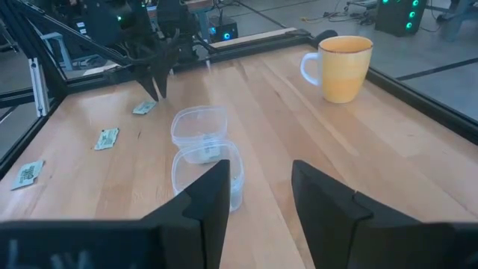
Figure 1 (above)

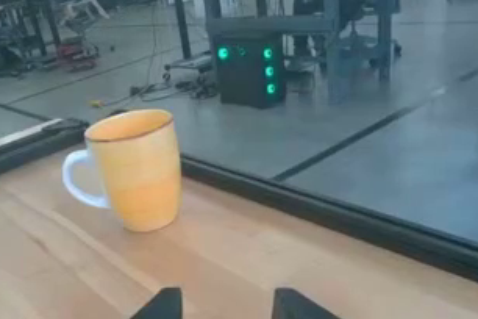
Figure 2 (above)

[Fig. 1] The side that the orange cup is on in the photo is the right.
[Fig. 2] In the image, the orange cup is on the left.
